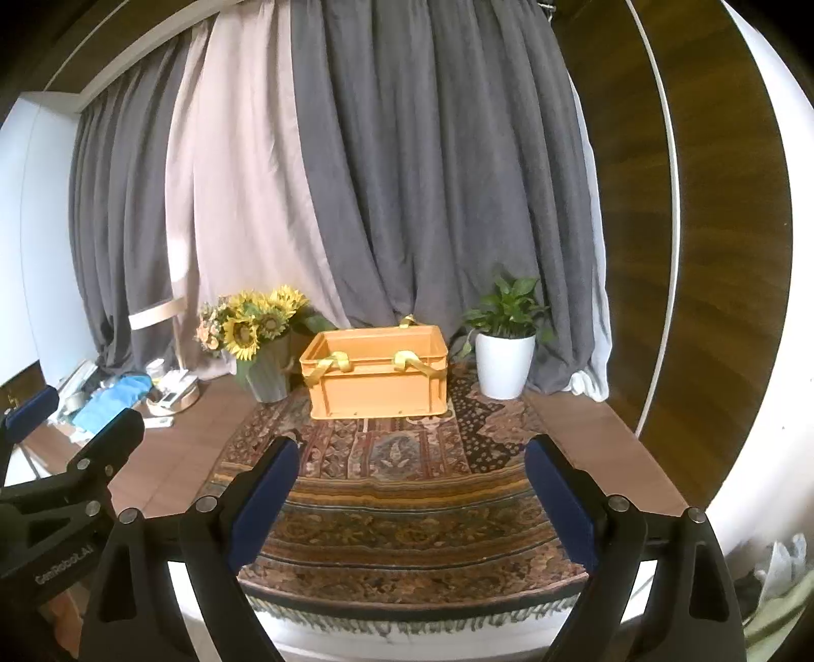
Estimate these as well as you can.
In terms of distance to the camera, between the orange bin and the patterned rug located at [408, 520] the larger belongs to the orange bin.
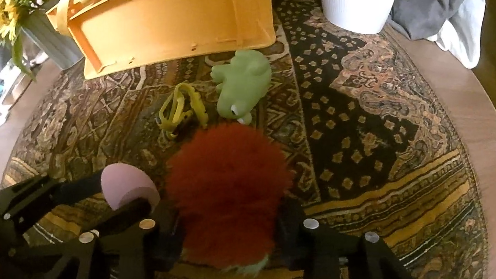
In terms of distance to the camera, between the white pot and the light green plush located at [243, 81] the larger belongs to the white pot.
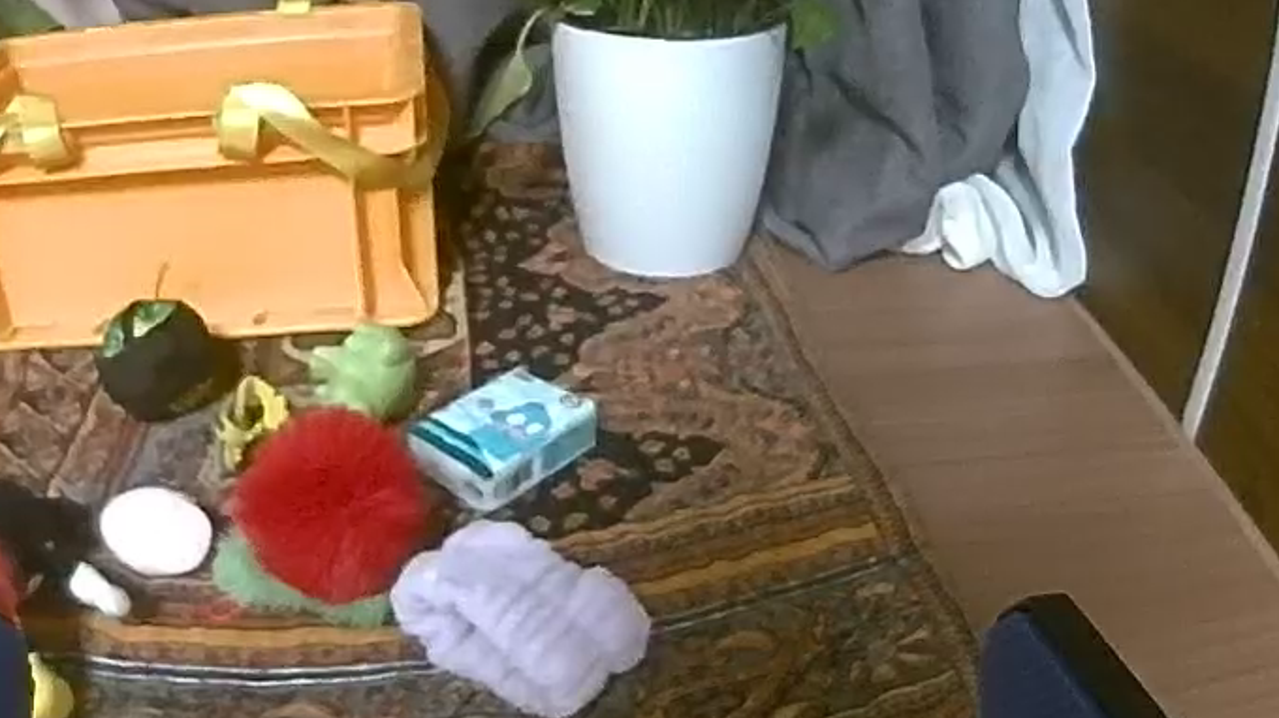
In terms of distance to the camera, between the yellow bin and the plush toy located at [335, 504] the larger belongs to the yellow bin.
